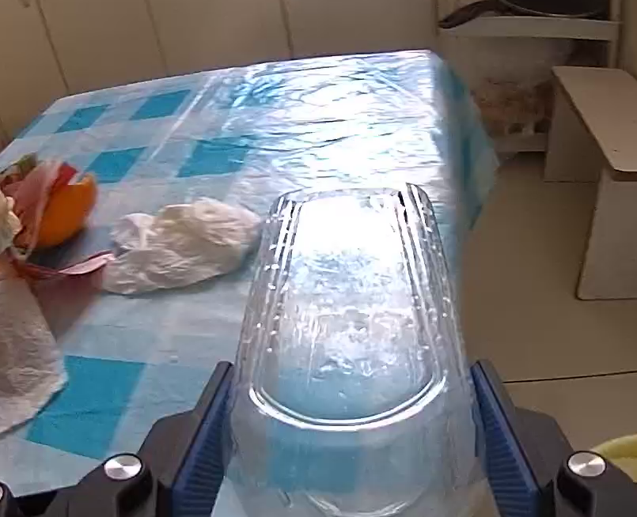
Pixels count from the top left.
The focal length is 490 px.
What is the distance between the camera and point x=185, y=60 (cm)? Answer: 120cm.
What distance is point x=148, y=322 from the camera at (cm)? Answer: 25cm.
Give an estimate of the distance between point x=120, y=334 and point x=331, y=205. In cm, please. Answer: 16cm.
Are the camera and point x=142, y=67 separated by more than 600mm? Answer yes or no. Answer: Yes.
